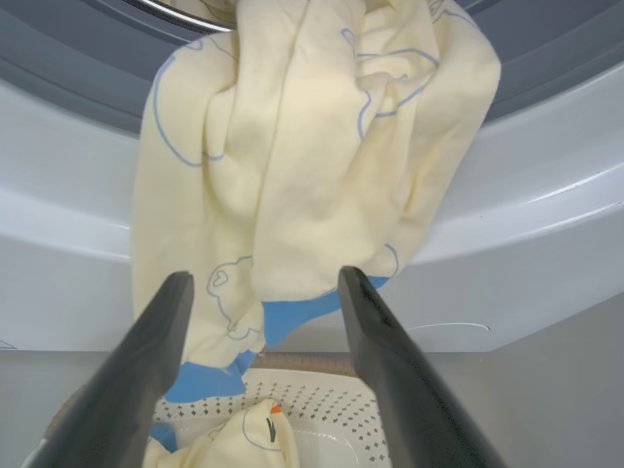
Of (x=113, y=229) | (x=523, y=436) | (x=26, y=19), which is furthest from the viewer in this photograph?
(x=523, y=436)

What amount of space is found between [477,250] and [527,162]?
0.057m

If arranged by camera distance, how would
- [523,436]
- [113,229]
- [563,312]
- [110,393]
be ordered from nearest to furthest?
[110,393]
[113,229]
[563,312]
[523,436]

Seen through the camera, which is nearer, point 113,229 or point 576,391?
point 113,229

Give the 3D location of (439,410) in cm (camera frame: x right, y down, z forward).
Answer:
(2.1, 2.9, 6.4)

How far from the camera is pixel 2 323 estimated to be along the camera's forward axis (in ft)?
0.794

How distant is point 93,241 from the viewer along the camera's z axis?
18.2 centimetres

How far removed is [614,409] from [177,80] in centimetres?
57.6

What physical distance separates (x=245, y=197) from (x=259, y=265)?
3.1 cm

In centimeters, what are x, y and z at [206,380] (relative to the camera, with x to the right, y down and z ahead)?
(-6.8, 9.5, 23.7)

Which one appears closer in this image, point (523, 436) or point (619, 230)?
point (619, 230)

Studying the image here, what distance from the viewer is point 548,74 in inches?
5.29

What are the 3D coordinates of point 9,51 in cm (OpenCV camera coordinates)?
(-10.5, -6.3, 11.2)

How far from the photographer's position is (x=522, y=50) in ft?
0.455

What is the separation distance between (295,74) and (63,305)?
21.0 centimetres

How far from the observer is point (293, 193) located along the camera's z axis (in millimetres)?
143

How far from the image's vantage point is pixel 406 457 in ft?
0.210

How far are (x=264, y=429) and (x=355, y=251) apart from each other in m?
0.225

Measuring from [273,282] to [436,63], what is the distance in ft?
0.365

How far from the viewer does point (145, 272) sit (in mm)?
171

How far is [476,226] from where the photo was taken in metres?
0.210

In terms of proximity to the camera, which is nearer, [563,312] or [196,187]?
[196,187]

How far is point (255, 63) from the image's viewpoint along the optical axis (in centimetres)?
13.1
